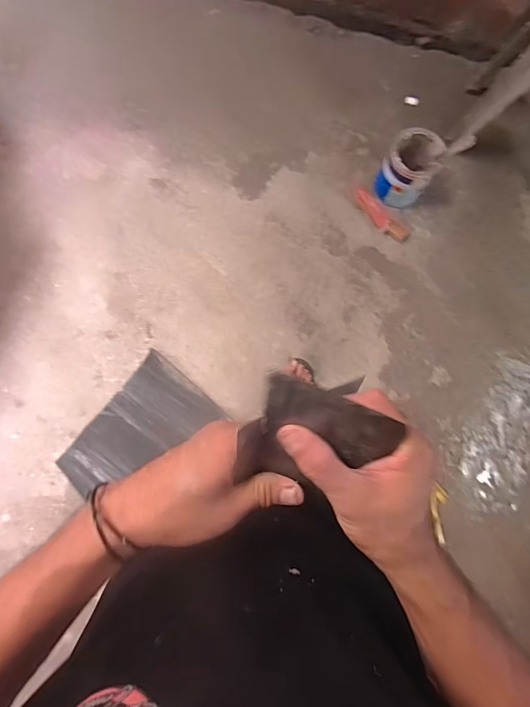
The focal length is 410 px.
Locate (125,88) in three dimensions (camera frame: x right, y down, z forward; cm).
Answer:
(-48.7, -92.6, 139.7)

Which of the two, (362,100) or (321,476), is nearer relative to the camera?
(321,476)

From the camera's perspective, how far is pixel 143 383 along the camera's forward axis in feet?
4.450

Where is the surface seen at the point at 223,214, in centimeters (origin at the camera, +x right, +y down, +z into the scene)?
(-14.5, -48.6, 140.8)

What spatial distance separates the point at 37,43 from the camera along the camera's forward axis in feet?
4.501

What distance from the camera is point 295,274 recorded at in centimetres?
138.7

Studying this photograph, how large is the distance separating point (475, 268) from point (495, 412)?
0.487 metres

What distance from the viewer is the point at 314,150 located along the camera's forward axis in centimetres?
140.4

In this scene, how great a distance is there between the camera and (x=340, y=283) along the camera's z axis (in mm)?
1368

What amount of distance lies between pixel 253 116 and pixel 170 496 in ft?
4.875

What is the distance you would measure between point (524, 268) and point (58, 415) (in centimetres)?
163.1

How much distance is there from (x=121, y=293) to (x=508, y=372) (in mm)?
1319

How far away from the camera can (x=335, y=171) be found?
4.535 feet

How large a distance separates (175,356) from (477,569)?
115.2 cm

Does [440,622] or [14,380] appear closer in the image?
[440,622]

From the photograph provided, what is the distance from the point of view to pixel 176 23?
1379 mm

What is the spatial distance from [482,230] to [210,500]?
1.422 metres

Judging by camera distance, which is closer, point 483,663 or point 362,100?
point 483,663

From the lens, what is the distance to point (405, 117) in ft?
4.565

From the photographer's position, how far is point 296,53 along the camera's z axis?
140.0 centimetres

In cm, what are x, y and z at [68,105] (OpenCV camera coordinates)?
(-68.2, -85.8, 138.6)
